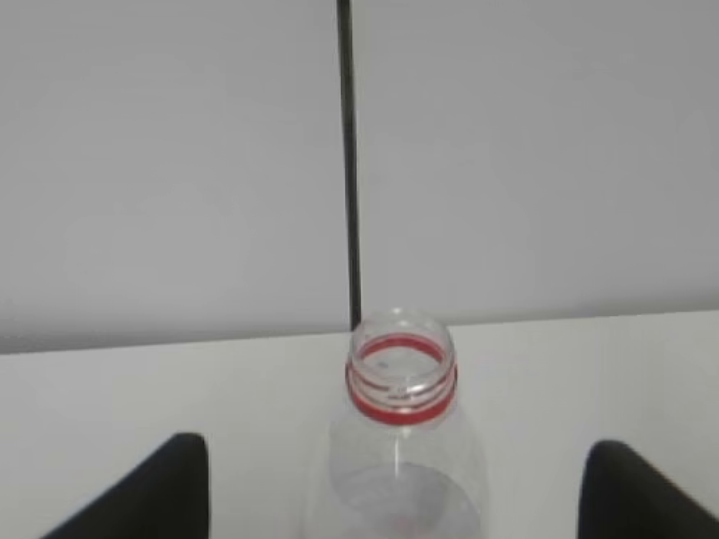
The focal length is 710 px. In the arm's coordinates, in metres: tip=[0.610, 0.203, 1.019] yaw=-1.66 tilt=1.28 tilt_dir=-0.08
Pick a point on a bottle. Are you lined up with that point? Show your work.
Bottle: at (399, 493)
Spot straight below the gripper: below the picture
Gap right in the picture: about -0.002 m
Gap up in the picture: about 0.051 m
Picture right, in the arm's axes = (cos(yaw), sin(yaw)) = (cos(-1.66), sin(-1.66)) = (-0.089, -0.996)
Picture up, in the arm's axes = (-sin(yaw), cos(yaw)) = (0.996, -0.089)
Move = gap right * picture right + gap up * picture up = -0.002 * (-0.089, -0.996) + 0.051 * (0.996, -0.089) = (0.051, -0.003) m
New position = tip + move = (0.610, 0.203) + (0.051, -0.003) = (0.661, 0.200) m
Distance to move = sqrt(0.051^2 + (-0.003)^2) = 0.051 m
Lined up (within 0.02 m)? 0.051 >= 0.02, so no
